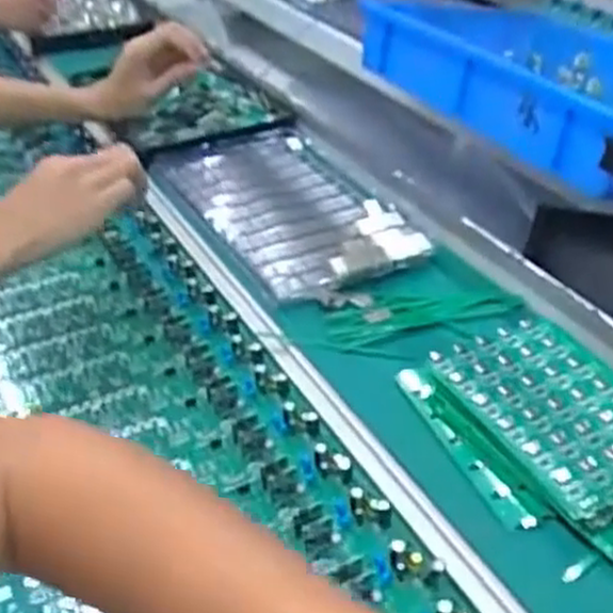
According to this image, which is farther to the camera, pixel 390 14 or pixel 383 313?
pixel 390 14

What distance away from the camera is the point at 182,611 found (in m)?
0.315

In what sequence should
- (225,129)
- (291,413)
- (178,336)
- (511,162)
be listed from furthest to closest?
(225,129) > (511,162) > (178,336) > (291,413)

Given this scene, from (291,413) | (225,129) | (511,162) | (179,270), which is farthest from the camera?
(225,129)

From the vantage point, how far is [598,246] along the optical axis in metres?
0.753

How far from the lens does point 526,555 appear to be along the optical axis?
0.506 meters

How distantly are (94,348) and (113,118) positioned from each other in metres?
0.407

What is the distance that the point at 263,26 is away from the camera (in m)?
1.484

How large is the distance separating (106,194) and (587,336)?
14.92 inches

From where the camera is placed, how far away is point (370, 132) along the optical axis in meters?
1.299

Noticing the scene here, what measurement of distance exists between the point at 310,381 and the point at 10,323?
0.279m

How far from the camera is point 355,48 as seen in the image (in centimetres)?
118.9

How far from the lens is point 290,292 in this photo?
2.426ft

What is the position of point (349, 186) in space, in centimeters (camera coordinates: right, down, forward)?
(4.4, -12.5, 88.5)

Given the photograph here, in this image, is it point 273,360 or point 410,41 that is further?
point 410,41

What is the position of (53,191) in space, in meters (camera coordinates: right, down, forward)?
(-0.190, -0.086, 0.647)

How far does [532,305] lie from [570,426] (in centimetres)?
16.0

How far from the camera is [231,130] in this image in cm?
102.1

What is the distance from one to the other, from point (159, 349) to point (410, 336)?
0.203m

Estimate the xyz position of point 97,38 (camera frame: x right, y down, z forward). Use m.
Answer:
(-0.320, -0.410, 1.321)

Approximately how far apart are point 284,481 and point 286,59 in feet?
3.547

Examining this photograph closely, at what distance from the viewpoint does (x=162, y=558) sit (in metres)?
0.318

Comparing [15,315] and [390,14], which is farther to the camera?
[390,14]
